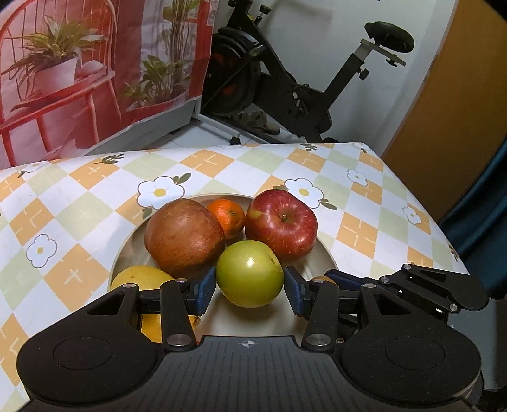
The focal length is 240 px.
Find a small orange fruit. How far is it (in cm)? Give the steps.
Location: (227, 212)
Opposite edges: (219, 199), (239, 232)
Size in the image = sqrt((239 - 219)^2 + (232 - 199)^2) = 39 px
Real size ≈ 3.6 cm
Distance = focal length * real size / size in the image = 240 * 3.6 / 39 = 22.2 cm
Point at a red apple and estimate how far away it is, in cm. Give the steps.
Location: (279, 221)
Opposite edges: (250, 203), (313, 246)
Size in the image = sqrt((313 - 250)^2 + (246 - 203)^2) = 76 px
Real size ≈ 6.4 cm
Distance = focal length * real size / size in the image = 240 * 6.4 / 76 = 20.2 cm
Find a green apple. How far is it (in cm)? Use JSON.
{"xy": [249, 269], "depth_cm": 13.6}
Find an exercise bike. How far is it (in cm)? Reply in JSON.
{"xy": [234, 82], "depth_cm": 105.3}
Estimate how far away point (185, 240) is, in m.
0.162
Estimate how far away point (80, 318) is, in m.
0.060
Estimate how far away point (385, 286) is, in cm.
15.3
